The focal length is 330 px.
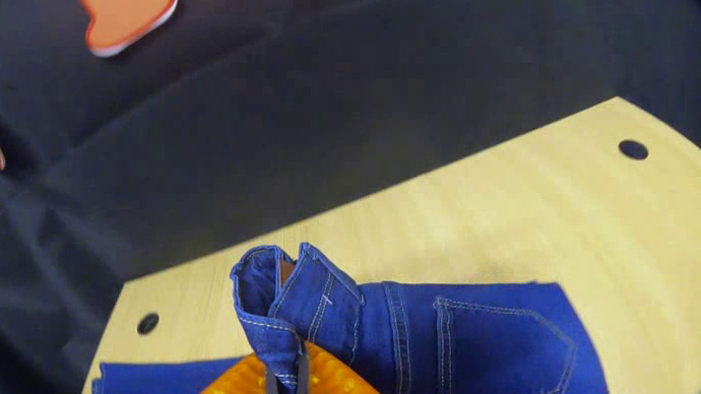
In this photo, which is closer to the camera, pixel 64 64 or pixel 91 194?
pixel 64 64

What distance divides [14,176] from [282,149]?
0.446 metres

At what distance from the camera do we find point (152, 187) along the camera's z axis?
15.86 inches

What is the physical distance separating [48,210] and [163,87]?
0.324 m

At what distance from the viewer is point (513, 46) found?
36.8 cm

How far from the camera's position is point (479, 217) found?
0.296 metres

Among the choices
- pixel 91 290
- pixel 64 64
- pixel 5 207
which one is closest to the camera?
pixel 64 64

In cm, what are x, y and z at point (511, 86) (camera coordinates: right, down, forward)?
(24.3, -17.9, 40.9)

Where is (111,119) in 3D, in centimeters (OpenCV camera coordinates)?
(-29.7, -11.9, 32.2)

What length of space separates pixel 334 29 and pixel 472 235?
11.41 inches

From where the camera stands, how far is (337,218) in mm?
386

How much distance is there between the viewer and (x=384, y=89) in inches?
15.68

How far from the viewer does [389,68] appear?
15.06 inches

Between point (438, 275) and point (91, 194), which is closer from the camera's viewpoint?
point (438, 275)

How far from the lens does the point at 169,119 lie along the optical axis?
0.349 meters

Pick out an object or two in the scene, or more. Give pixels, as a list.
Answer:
- back pocket (501, 359)

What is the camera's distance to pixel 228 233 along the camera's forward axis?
0.479 meters

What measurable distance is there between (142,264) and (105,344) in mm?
189
